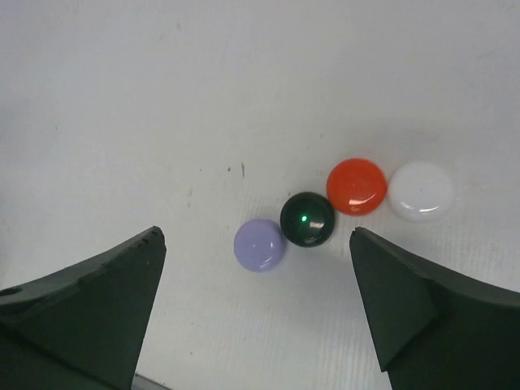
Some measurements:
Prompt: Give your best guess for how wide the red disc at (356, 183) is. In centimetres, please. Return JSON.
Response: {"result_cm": 4.8}

